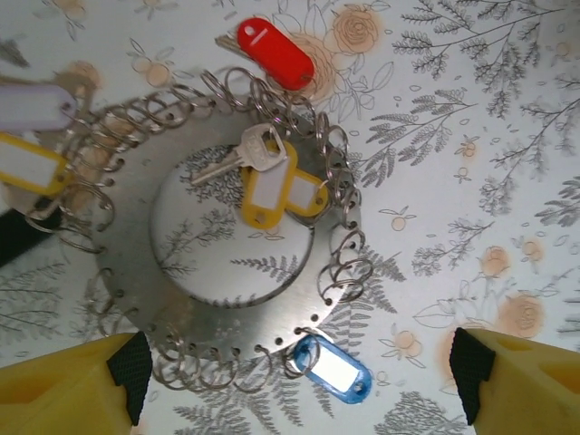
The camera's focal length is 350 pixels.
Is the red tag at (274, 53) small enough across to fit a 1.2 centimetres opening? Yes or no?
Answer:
No
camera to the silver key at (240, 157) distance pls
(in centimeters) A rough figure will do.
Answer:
Around 19 centimetres
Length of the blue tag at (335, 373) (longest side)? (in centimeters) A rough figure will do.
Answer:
Around 5 centimetres
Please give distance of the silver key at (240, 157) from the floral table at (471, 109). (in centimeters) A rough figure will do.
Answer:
Around 14 centimetres
